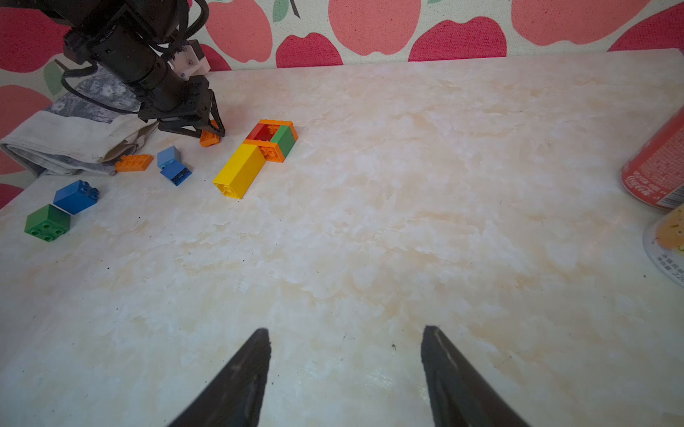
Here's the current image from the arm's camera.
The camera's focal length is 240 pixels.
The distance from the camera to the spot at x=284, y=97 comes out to 50.9 cm.
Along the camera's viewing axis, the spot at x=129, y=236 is 35.9 cm out.
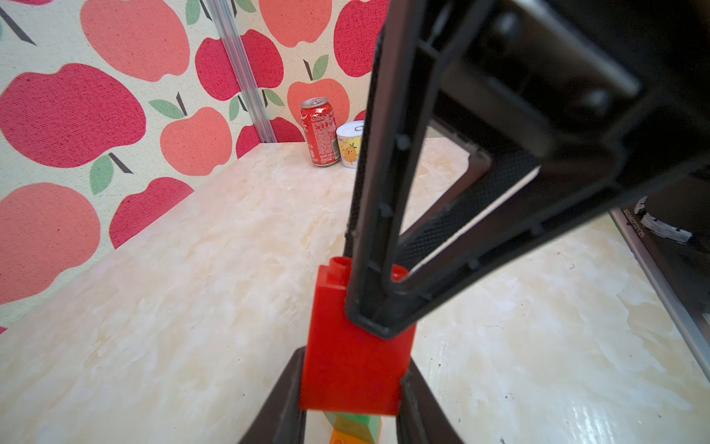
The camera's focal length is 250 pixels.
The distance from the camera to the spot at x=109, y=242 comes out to 45.9 cm.
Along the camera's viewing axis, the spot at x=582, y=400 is 17.2 cm out.
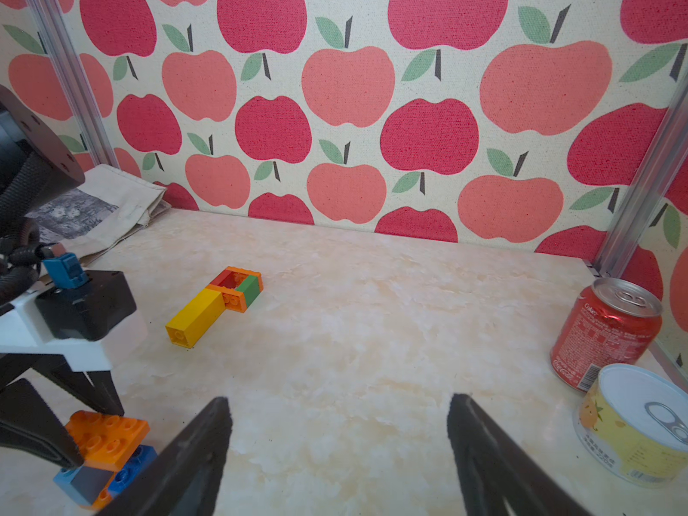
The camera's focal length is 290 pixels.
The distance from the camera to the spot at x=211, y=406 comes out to 9.0 cm.
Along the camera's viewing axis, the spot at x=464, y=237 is 66.1 cm out.
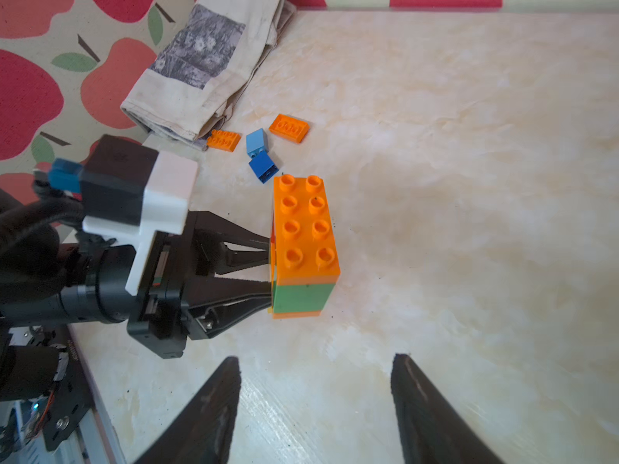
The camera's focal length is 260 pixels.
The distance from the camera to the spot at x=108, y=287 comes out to 17.0 cm.
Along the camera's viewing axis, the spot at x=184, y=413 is 7.1 cm out.
